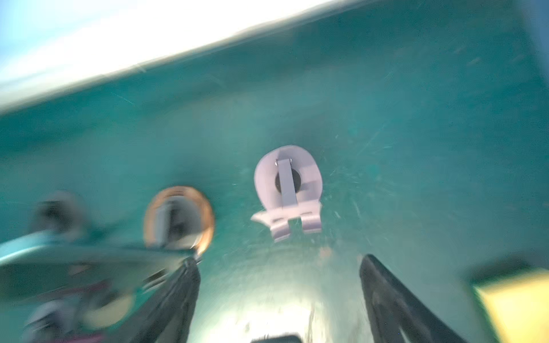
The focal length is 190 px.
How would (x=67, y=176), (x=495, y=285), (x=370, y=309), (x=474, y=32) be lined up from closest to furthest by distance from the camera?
(x=370, y=309) < (x=495, y=285) < (x=474, y=32) < (x=67, y=176)

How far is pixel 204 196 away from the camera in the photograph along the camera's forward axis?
10.19 inches

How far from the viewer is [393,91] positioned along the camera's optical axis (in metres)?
0.239

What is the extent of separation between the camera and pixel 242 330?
240 mm

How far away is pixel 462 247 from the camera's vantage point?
0.713 feet

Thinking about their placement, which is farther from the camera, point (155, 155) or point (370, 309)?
point (155, 155)

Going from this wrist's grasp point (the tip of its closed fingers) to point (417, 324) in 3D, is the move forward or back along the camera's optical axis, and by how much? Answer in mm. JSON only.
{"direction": "back", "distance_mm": 35}

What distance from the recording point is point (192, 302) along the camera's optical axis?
0.295 ft

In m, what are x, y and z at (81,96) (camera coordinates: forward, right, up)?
(0.296, -0.300, 0.090)

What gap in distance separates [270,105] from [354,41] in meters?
0.133

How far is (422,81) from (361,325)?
282mm

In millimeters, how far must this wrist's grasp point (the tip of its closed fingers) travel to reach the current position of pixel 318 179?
159

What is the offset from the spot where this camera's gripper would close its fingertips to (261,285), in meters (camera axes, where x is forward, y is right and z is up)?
(0.147, -0.017, -0.099)

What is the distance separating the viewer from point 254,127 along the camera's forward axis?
257 millimetres

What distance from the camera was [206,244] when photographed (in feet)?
0.816

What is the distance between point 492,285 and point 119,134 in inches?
19.32

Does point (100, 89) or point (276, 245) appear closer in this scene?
point (276, 245)

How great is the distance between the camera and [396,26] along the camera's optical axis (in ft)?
0.800

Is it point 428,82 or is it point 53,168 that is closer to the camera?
point 428,82

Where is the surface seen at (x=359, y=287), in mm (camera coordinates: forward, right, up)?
(227, 99, -142)

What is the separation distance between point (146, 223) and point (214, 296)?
0.427ft

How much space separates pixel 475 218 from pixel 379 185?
0.107 meters

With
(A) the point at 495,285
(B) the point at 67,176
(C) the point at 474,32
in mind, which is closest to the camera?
(A) the point at 495,285

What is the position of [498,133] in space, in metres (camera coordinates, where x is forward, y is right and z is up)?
(0.221, 0.256, 0.026)

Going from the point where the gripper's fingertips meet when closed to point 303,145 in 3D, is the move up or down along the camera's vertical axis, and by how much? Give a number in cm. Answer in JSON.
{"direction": "up", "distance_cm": 6.6}

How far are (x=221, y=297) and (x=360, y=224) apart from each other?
19.6 cm

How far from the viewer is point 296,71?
0.840 feet
